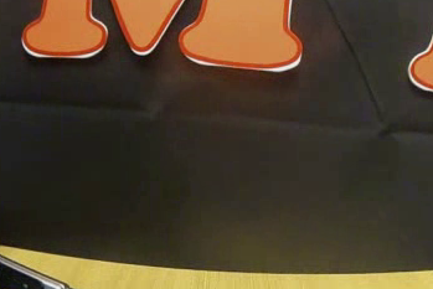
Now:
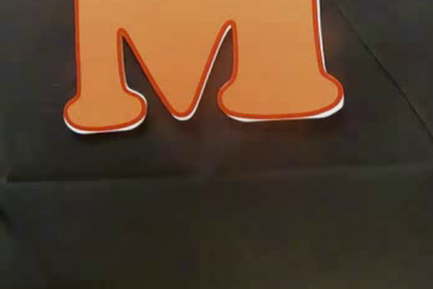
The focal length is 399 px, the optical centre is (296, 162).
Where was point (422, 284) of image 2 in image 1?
[342, 249]
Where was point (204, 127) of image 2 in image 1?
[159, 64]
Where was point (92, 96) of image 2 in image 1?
[54, 20]
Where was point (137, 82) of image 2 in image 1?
[102, 12]
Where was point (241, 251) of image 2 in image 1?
[172, 194]
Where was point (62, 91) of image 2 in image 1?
[26, 13]
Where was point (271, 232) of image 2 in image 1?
[204, 178]
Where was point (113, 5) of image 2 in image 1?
out of view
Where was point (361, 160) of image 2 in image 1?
[304, 119]
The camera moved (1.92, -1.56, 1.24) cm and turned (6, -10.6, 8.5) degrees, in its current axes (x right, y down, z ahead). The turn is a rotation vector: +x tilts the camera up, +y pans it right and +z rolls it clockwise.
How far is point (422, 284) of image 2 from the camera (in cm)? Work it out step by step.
In image 1: (342, 249)
Lens distortion: too large to triangulate
Estimated depth ≈ 61.3 cm
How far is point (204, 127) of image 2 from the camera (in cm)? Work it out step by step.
In image 1: (159, 64)
Lens distortion: too large to triangulate
Estimated depth ≈ 50.1 cm
